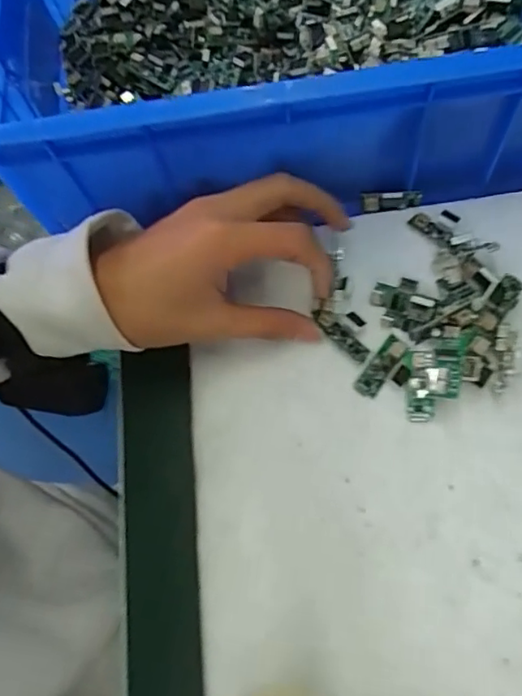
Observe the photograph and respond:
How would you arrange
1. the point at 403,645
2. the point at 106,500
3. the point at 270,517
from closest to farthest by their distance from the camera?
1. the point at 403,645
2. the point at 270,517
3. the point at 106,500

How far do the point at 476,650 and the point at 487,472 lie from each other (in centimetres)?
8.3

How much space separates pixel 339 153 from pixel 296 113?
0.171ft

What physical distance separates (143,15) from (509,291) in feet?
1.024

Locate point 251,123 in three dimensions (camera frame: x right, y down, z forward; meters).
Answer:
(-0.005, -0.118, 0.295)

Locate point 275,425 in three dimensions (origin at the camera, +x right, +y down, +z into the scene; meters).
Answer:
(0.009, 0.042, 0.328)

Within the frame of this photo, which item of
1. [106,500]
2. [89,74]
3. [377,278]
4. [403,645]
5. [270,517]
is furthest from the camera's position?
[106,500]

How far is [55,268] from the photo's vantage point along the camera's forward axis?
298 mm

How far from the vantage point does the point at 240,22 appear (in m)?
0.410

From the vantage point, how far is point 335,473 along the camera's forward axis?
1.031 ft

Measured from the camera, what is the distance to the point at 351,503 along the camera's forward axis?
1.016ft

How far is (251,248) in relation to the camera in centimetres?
29.5

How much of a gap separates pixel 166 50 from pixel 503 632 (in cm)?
41.0

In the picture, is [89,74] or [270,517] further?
[89,74]

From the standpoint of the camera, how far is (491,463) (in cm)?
30.4

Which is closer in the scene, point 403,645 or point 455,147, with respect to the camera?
point 403,645

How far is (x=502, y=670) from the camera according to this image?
0.907 feet

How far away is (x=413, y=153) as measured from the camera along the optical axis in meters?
0.335

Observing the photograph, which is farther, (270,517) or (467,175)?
(467,175)

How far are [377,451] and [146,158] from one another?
8.09 inches

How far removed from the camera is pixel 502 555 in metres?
0.290

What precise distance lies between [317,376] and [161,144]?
15.5 cm

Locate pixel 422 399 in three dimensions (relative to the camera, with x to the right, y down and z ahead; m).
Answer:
(0.088, 0.028, 0.313)
